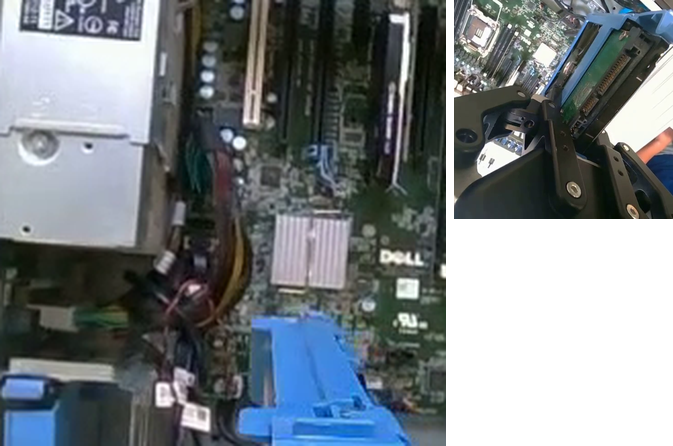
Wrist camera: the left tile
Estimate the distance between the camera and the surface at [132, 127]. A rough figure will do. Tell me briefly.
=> I'd say 0.34 m.
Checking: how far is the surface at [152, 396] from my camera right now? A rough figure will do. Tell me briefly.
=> The depth is 0.42 m.
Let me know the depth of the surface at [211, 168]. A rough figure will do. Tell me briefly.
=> Maybe 0.46 m.
